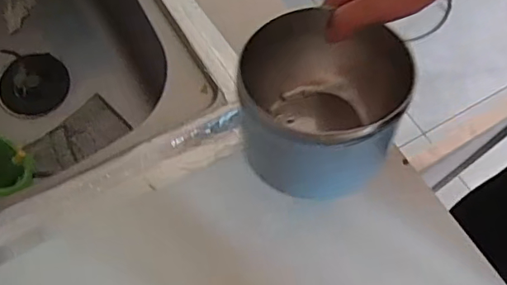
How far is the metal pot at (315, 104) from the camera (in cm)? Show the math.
Opposite edges: (322, 7), (322, 201)
Real size ≈ 16.2 cm
Size in pixels = 201 − 7 = 194 px
Focal length ≈ 510 px
Depth = focal length × real size / size in pixels = 510 × 16.2 / 194 = 42.6 cm
